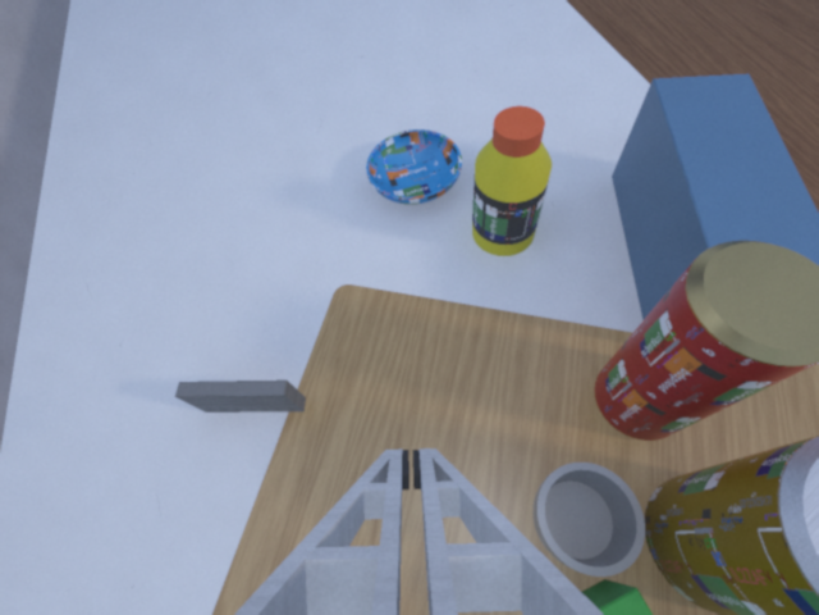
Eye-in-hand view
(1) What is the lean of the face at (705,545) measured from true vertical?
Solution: 0°
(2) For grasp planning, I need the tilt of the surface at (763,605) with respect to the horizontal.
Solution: 90°
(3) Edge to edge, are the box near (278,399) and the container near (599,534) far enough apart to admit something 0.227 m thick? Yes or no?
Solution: no
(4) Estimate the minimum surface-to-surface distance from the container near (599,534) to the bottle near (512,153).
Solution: 0.158 m
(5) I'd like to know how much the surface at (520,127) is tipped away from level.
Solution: 0°
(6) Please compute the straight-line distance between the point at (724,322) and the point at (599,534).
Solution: 0.147 m
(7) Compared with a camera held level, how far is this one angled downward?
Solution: 61°
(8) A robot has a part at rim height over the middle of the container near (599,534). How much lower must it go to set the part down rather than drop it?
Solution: 0.029 m
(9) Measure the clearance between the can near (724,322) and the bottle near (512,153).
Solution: 0.105 m
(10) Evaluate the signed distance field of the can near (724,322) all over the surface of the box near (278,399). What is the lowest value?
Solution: 0.190 m
